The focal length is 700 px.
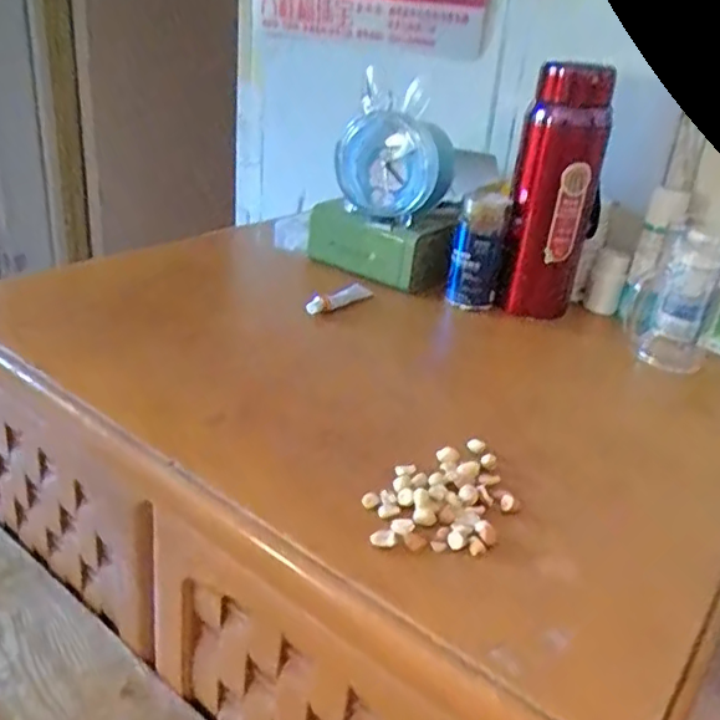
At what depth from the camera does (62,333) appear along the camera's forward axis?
3.487ft

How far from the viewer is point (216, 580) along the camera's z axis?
0.456 meters

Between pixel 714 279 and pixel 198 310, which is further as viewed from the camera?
pixel 198 310

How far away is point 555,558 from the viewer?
1.299 feet

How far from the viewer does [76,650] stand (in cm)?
55.0

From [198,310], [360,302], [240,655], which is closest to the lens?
[240,655]

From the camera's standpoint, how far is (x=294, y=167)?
45.25 inches

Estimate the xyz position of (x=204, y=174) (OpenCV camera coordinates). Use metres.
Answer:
(-0.255, -0.304, 1.133)

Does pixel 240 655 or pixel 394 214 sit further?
pixel 394 214

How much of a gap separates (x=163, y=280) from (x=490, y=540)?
26.62 inches

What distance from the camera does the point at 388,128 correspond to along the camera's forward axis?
74.5cm

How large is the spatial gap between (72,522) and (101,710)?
0.145 metres

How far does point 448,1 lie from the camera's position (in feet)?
2.714

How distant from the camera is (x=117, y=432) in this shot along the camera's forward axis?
476 millimetres

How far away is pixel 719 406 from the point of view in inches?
27.21

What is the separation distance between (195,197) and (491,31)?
0.563 m

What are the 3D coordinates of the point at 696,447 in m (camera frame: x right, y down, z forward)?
(0.337, 0.087, 0.708)

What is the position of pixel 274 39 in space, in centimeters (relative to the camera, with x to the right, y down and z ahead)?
(-12.9, -48.3, 103.7)

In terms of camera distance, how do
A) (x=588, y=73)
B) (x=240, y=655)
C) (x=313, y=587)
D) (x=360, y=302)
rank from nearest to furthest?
(x=313, y=587) < (x=240, y=655) < (x=588, y=73) < (x=360, y=302)

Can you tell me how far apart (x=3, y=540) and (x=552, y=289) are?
596mm

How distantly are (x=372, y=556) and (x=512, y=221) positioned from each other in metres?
0.427

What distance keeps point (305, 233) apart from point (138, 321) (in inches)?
12.33

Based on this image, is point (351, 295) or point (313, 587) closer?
point (313, 587)
